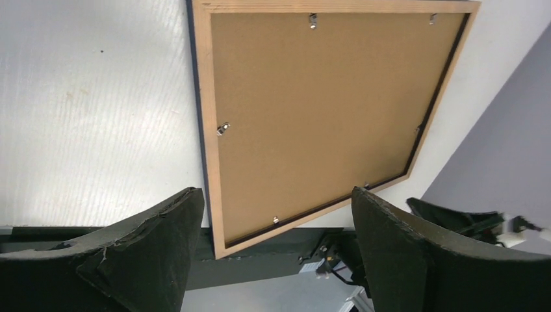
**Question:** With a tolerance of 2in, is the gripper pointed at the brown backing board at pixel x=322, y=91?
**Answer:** Nope

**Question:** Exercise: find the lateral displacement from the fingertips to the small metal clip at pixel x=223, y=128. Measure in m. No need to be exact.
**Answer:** Just about 0.06m to the left.

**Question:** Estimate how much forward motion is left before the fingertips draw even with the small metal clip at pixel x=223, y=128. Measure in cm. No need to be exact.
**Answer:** About 14cm.

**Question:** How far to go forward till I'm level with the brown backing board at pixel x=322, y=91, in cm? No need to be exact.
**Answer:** Approx. 22cm.

